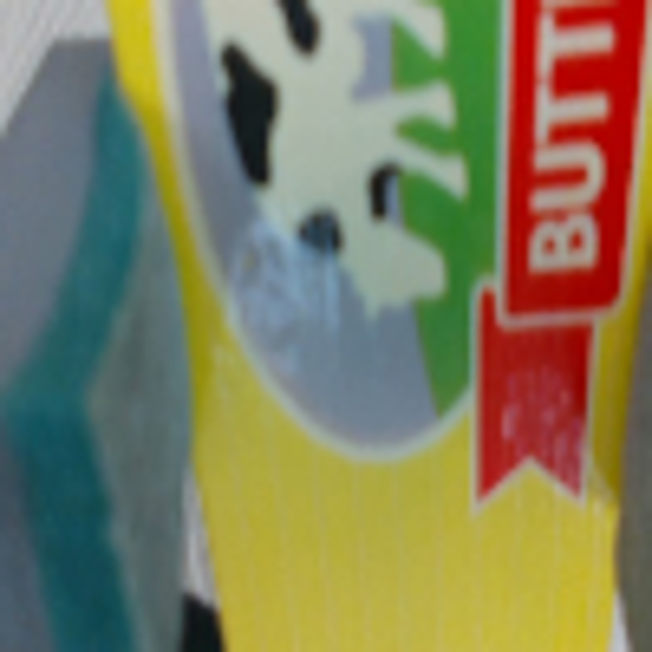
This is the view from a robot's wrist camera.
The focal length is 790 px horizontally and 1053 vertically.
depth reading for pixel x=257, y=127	0.07 metres
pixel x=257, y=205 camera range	0.07 metres
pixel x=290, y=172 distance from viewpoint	0.07 metres
